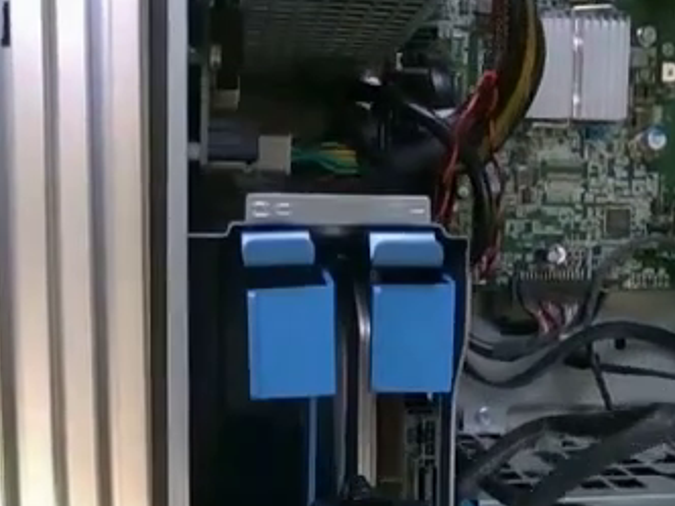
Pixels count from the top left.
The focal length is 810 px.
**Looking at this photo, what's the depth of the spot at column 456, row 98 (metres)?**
0.304 m.

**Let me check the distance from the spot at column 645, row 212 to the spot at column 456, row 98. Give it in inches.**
4.1 in.

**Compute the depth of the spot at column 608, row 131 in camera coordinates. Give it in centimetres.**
34.1 cm.

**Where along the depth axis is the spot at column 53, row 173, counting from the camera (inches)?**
13.0 in.

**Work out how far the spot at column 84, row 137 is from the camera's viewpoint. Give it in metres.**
0.330 m.

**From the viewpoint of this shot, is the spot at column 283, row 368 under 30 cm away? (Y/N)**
Y.

